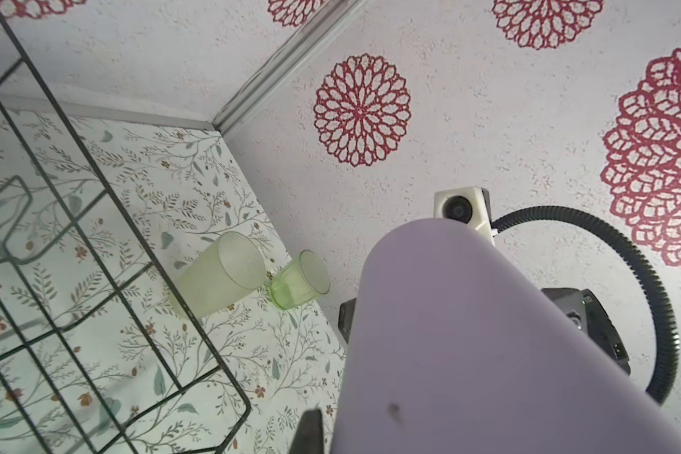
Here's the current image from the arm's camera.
[request] What's the frosted tumbler @ (226, 272)'s width? In millimetres, please. Digits only.
[reply] 70
[request] need distance the rack @ (9, 449) to the frosted tumbler @ (226, 272)
In millimetres, please. Digits only.
[reply] 222
